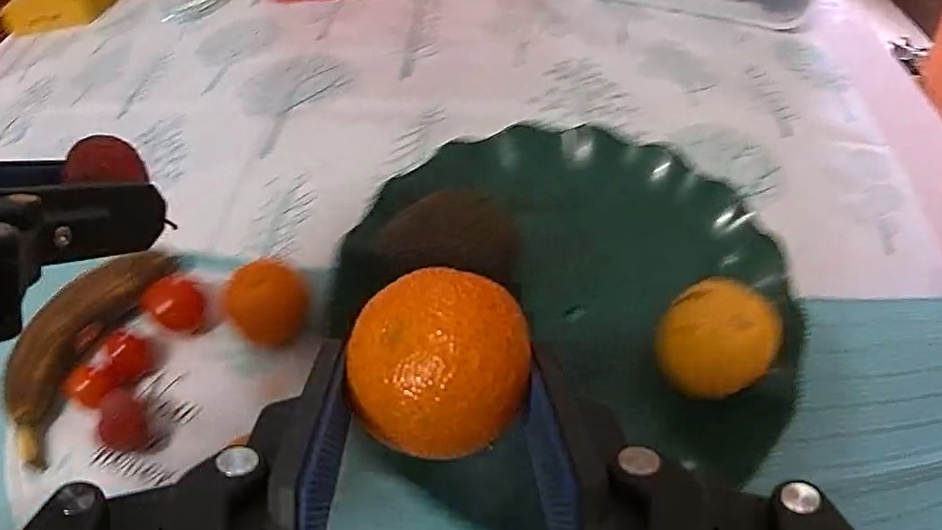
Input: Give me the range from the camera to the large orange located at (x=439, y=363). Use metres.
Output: Its depth is about 0.096m.
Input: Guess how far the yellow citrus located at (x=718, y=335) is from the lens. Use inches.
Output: It's 8.1in away.
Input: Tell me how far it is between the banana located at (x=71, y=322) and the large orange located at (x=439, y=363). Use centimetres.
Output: Roughly 26.1cm.
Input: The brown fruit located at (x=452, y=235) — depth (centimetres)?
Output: About 24.4cm from the camera.
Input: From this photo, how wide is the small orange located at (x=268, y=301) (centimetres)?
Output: Just about 4.6cm.
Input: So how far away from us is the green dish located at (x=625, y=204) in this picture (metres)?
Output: Its depth is about 0.309m.
